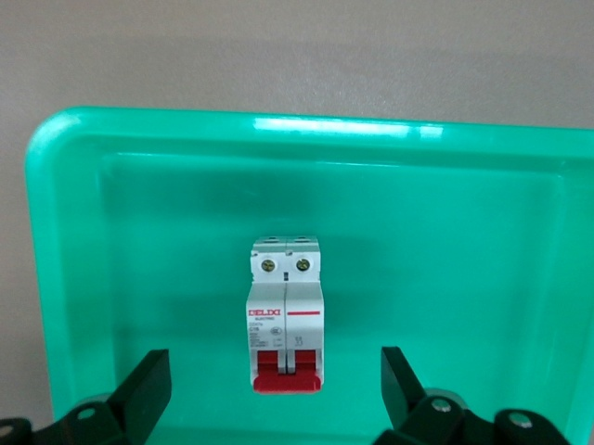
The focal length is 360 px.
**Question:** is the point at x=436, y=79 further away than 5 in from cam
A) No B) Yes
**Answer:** B

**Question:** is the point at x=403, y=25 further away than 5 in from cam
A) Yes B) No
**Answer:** A

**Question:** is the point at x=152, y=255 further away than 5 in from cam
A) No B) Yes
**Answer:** B

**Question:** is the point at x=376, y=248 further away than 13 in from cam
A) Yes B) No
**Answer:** B

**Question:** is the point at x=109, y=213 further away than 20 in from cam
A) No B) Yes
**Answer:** A

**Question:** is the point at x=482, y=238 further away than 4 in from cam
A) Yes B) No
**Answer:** A

